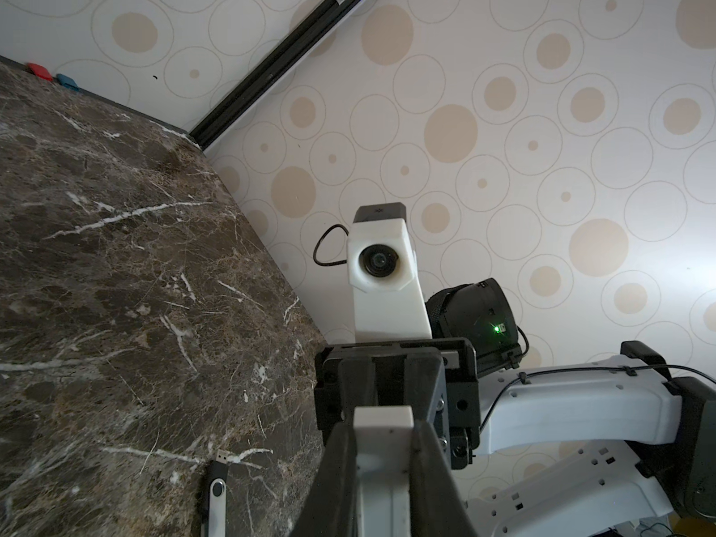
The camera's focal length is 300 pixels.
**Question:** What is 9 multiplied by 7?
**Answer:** 9 multiplied by 7 is 63.

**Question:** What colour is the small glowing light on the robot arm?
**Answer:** The small glowing light is green.

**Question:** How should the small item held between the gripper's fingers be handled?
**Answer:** Gently, without squeezing too hard.

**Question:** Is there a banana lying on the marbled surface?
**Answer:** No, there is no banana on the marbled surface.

**Question:** What's the distance from my viewpoint to the black swivel USB drive at x=216, y=492?
**Answer:** I'd estimate 11.2 inches.

